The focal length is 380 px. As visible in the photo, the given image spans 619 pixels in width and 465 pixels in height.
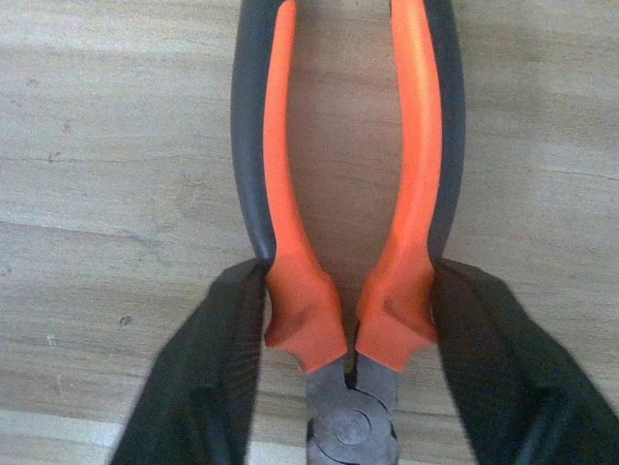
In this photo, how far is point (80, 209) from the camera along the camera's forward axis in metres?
0.108

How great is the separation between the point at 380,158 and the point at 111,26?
0.271 feet

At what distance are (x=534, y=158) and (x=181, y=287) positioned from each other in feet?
0.346

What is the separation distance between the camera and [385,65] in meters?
0.100

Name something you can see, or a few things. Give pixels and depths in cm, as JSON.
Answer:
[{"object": "small pliers", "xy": [418, 155], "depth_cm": 8.4}]

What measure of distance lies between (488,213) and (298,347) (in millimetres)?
64

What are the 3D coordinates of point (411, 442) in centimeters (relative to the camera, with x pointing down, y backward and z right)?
(5.9, -10.6, 3.0)

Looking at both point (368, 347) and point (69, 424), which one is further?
point (69, 424)

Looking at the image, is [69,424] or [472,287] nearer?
[472,287]

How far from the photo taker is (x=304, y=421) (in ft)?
0.353

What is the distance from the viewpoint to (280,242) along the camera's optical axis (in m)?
0.086

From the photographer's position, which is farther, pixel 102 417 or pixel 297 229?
pixel 102 417

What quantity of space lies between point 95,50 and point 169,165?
38mm

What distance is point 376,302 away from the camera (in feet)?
0.284

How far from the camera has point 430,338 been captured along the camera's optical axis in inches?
3.44

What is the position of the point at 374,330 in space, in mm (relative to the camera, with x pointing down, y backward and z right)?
(22, -87, 16)

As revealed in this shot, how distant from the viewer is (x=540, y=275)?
0.106 meters

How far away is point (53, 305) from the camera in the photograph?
0.110 m
